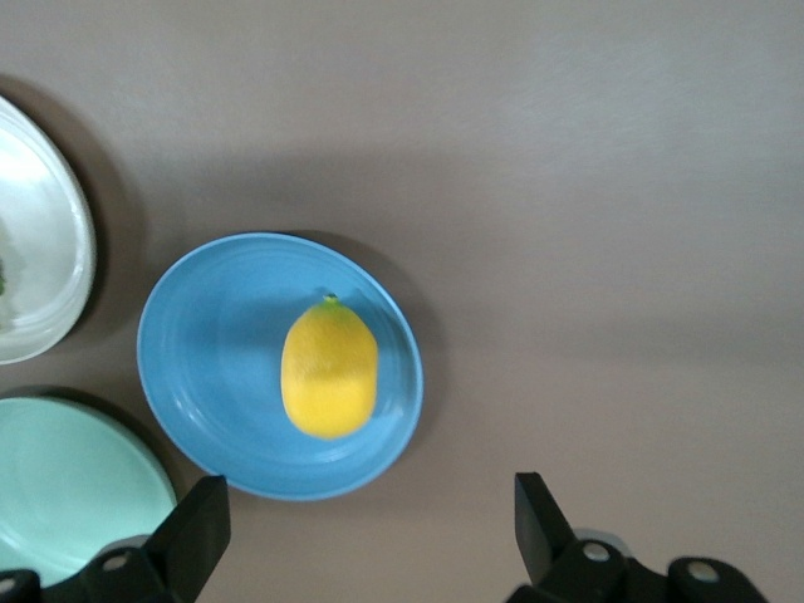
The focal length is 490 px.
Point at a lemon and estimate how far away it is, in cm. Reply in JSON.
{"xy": [331, 354], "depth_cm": 28.4}
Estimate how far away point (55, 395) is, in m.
0.40
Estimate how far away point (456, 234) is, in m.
0.32
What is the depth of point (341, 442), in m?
0.36
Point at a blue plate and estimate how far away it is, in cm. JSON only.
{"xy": [219, 314], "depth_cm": 34.9}
